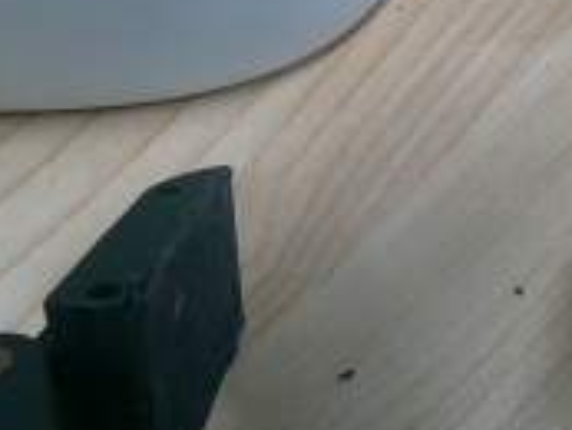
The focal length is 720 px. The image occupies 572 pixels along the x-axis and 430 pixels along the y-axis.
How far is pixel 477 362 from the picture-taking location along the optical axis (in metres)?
0.101

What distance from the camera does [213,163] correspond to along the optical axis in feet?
0.405

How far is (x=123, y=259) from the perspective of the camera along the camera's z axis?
0.076 m

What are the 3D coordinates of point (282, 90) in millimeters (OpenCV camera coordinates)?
(0, -22, 129)

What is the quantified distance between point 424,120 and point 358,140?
0.039 feet

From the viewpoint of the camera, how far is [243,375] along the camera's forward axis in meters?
0.105

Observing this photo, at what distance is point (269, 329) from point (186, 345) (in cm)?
2.9

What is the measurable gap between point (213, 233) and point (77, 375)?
0.080 ft

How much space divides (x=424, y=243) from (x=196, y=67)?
0.152 ft

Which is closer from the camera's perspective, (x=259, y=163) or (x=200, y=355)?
(x=200, y=355)

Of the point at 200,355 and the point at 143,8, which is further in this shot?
the point at 143,8

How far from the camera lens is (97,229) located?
0.393ft

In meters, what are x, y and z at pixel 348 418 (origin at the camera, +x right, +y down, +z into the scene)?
(0.009, 0.029, 0.100)

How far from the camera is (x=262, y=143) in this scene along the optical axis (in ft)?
0.407

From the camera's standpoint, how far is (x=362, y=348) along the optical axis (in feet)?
0.343

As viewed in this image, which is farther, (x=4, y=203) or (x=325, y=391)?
(x=4, y=203)

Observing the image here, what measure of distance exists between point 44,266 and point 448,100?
7.1 cm

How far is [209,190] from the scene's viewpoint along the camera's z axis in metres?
0.091

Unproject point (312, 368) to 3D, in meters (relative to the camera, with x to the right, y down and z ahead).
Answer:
(0.004, 0.022, 0.104)

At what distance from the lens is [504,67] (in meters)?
0.125
